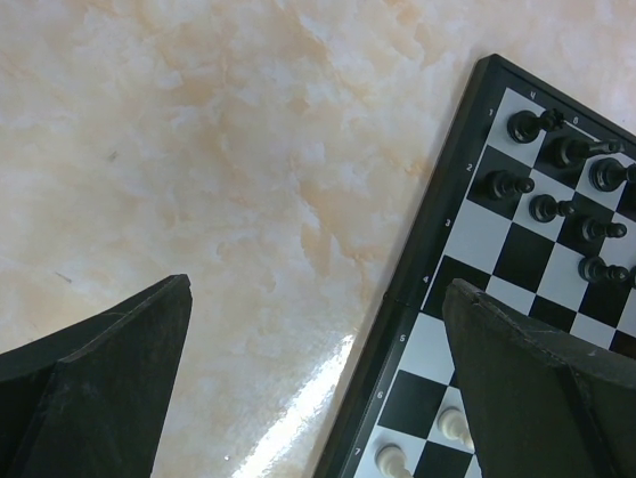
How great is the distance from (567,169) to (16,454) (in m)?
0.272

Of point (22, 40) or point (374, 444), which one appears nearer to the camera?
point (22, 40)

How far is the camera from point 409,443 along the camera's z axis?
239 mm

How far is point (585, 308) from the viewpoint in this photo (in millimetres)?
262

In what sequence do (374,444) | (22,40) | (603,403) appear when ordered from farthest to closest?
(374,444) → (22,40) → (603,403)

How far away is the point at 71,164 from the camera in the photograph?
202mm

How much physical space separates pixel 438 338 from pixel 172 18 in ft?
0.684

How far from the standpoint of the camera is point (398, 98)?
0.787 feet

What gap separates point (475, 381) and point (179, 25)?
0.198 metres

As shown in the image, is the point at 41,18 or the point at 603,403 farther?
the point at 41,18

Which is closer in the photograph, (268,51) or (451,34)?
(268,51)

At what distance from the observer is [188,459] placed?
226 millimetres

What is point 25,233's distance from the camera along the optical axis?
0.199 metres

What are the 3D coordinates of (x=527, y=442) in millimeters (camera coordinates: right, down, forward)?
(42, 41, 90)

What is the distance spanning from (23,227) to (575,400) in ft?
0.717

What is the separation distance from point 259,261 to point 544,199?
6.26 inches

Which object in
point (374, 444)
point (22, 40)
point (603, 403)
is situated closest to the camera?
point (603, 403)

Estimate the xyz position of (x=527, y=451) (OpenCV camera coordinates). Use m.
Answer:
(0.042, 0.043, 0.090)

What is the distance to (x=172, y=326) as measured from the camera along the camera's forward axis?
0.133 meters

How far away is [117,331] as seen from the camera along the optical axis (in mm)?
97

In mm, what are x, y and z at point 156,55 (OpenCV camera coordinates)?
(-76, -87, 207)

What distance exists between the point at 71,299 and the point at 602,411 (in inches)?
8.31

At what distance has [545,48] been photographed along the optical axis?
261mm
